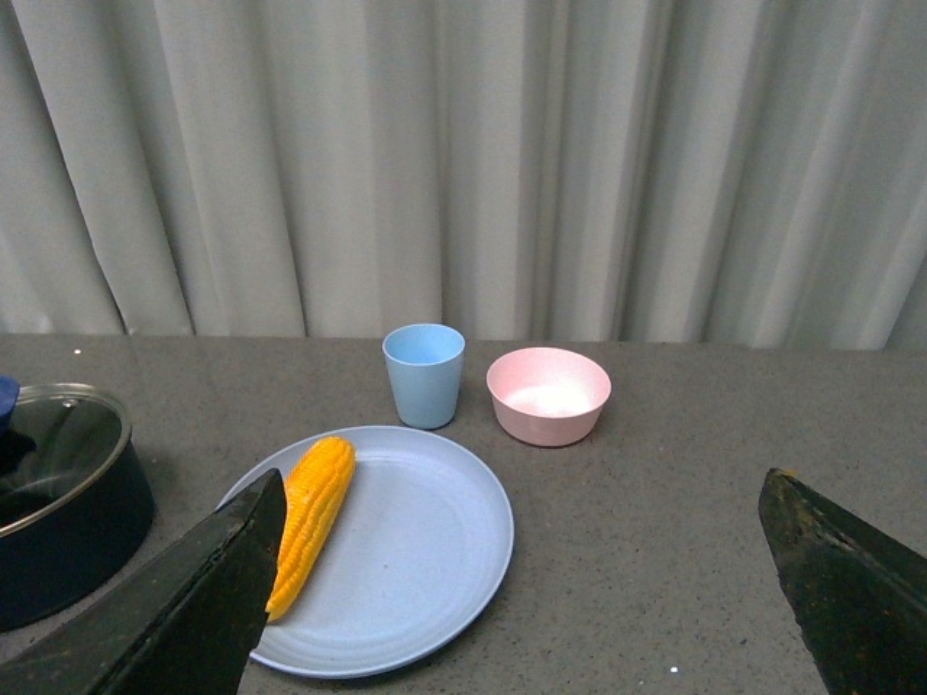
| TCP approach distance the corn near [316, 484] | 24.8 cm. |
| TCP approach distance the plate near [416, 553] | 22.1 cm. |
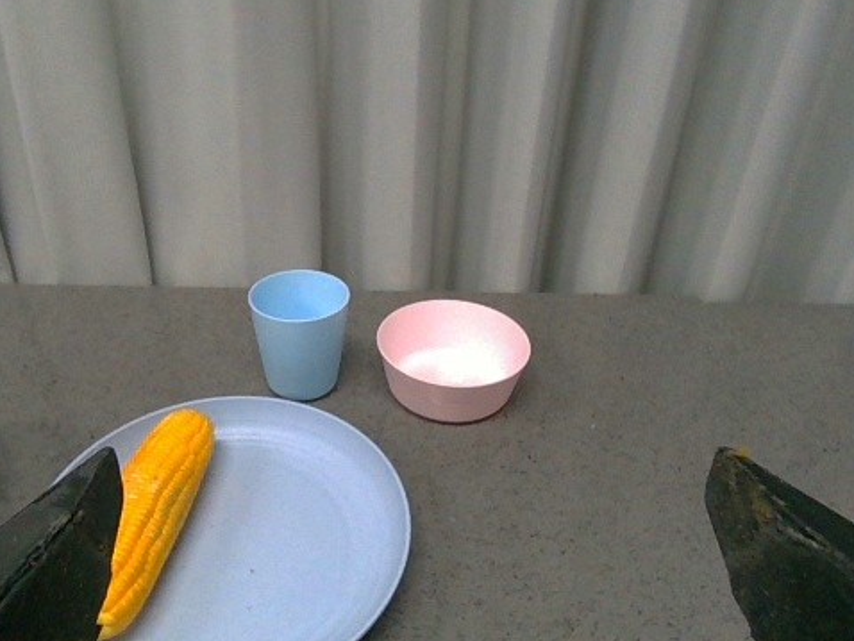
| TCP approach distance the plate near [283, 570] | 20.7 cm. |
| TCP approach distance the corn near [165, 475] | 24.0 cm. |
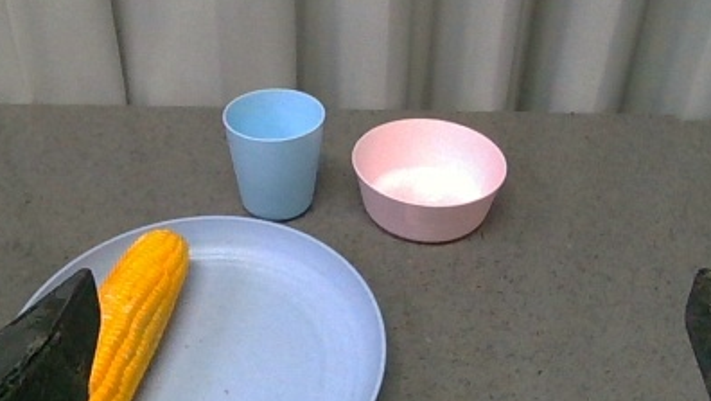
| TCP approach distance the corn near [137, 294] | 24.2 cm. |
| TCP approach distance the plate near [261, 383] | 21.3 cm. |
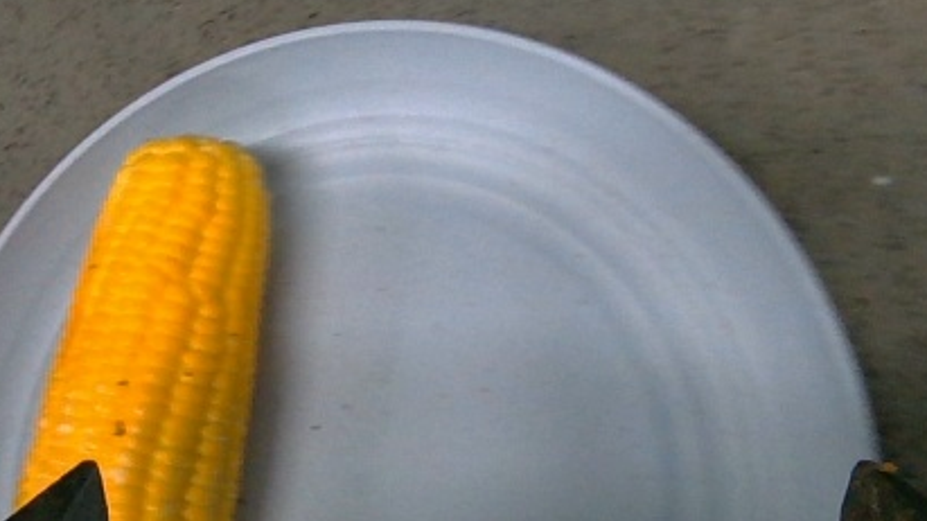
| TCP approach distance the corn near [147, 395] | 7.9 cm. |
